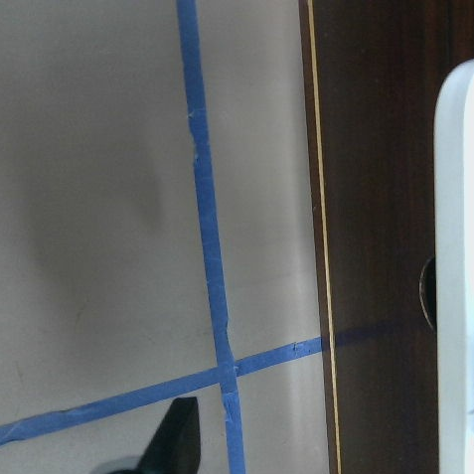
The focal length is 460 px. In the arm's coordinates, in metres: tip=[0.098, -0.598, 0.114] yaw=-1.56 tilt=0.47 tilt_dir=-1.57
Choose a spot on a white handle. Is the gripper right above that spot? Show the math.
White handle: pixel (469, 86)
Going straight down, the gripper lands at: (230, 320)
Gap right in the image ≈ 0.019 m
Gap up in the image ≈ 0.102 m
Image right, in the arm's axes = (cos(yaw), sin(yaw)) = (cos(-1.56), sin(-1.56)) = (0.011, -1.000)
Image up, in the arm's axes = (-sin(yaw), cos(yaw)) = (1.000, 0.011)
Move = gap right · image right + gap up · image up = 0.019 · (0.011, -1.000) + 0.102 · (1.000, 0.011) = (0.102, -0.018) m
Goal = tip + move = (0.098, -0.598) + (0.102, -0.018) = (0.200, -0.616) m
Distance to move = √(0.102² + (-0.018)²) = 0.104 m
Lined up (within 0.02 m)? 0.104 ≥ 0.02, so no
